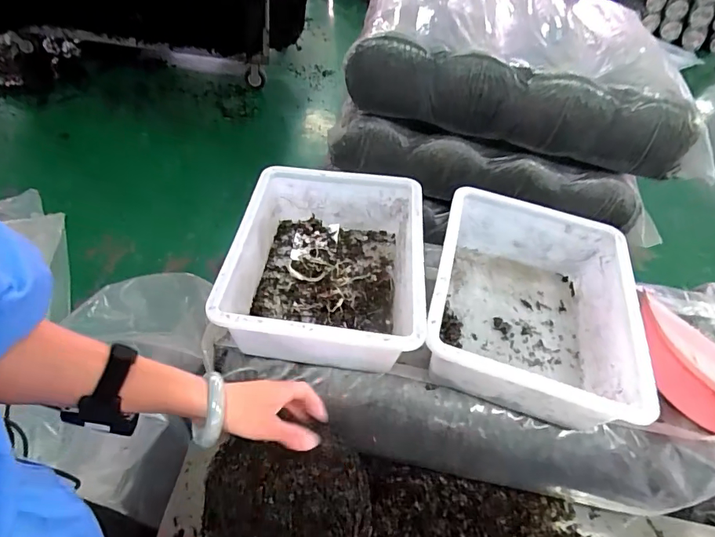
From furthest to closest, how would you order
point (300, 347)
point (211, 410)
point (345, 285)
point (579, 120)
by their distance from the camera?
1. point (579, 120)
2. point (345, 285)
3. point (300, 347)
4. point (211, 410)

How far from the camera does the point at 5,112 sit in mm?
2074

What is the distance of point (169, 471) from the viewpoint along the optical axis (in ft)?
3.330

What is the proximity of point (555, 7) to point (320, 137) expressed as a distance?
124.0 cm

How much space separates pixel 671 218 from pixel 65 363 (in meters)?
2.656

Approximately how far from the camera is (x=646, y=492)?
683mm

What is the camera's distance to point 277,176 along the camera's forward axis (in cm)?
77.8

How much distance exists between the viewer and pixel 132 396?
0.401 m

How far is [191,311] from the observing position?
1.331m

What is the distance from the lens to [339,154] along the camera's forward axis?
1233 mm

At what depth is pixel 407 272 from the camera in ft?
2.303

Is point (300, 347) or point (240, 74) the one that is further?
point (240, 74)

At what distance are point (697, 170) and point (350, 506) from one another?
1.127 m

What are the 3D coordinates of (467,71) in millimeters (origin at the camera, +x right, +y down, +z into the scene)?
(250, -453, 1074)

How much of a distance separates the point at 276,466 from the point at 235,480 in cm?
5.3

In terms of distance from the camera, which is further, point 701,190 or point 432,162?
point 701,190

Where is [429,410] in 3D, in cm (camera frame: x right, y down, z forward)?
(10.1, 20.1, 66.1)

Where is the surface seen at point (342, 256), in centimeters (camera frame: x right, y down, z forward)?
(-2.6, -2.1, 78.5)

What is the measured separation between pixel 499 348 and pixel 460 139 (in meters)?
0.629

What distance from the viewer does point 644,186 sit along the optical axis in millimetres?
2277

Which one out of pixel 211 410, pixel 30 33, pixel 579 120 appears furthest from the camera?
pixel 30 33

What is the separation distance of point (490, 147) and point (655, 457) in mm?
751

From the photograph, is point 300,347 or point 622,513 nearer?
point 300,347
